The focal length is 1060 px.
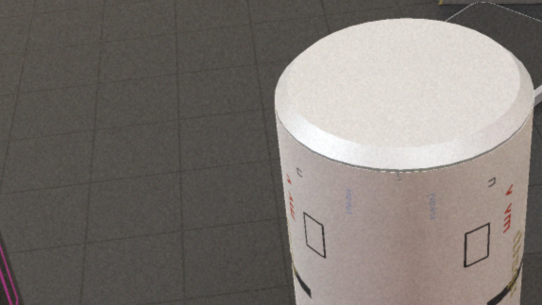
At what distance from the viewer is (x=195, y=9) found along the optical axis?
1.863 feet

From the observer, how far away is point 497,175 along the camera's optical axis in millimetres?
286

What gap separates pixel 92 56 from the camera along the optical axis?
54.0 centimetres

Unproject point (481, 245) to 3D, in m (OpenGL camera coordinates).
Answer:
(0.059, -0.026, -0.298)

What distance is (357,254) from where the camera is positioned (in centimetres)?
29.9

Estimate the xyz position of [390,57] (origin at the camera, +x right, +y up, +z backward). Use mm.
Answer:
(35, 28, -311)

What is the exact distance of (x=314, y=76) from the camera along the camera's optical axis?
0.306 meters

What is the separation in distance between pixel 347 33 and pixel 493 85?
0.168 ft

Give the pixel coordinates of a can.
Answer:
(406,203)

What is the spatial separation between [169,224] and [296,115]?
0.150 metres

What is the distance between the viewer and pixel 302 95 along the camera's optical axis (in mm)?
299

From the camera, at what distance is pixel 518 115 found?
28.7cm

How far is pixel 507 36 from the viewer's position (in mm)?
504
